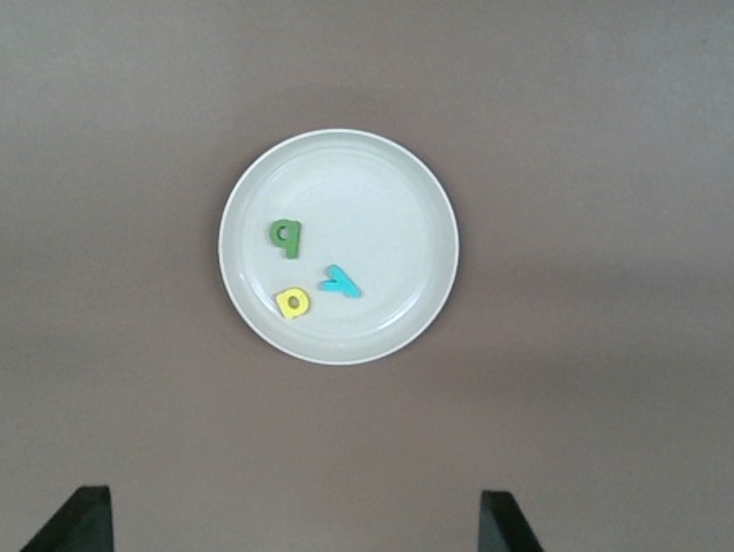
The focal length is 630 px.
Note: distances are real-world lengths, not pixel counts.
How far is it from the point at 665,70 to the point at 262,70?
32.9 cm

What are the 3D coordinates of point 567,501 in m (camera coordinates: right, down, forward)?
(0.189, 0.214, 0.598)

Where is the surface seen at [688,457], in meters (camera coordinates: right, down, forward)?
(0.299, 0.170, 0.591)

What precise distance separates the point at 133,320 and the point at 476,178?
32.6 cm

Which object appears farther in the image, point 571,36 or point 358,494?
point 358,494

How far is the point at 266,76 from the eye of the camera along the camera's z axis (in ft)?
1.666

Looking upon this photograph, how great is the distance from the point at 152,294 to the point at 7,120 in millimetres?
189

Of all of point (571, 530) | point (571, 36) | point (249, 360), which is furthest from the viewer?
point (571, 530)

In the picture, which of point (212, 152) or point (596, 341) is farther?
point (596, 341)

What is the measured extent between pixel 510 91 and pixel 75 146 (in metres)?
0.366

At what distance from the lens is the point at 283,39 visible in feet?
1.647

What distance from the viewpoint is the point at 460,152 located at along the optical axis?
1.724 feet

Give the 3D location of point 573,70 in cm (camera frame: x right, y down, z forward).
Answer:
(16.8, -16.8, 51.4)

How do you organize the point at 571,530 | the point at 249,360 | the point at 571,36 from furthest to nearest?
the point at 571,530, the point at 249,360, the point at 571,36

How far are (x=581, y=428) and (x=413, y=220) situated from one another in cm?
25.1

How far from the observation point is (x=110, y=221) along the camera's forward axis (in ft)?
1.740

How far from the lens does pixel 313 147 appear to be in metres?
0.509

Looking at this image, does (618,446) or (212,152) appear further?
(618,446)

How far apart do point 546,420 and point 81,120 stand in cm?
48.6

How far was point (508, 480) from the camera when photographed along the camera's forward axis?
59.2 cm

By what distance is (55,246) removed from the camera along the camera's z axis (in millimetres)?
534

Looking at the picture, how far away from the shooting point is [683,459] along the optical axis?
0.591 meters

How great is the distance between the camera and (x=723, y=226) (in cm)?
54.5
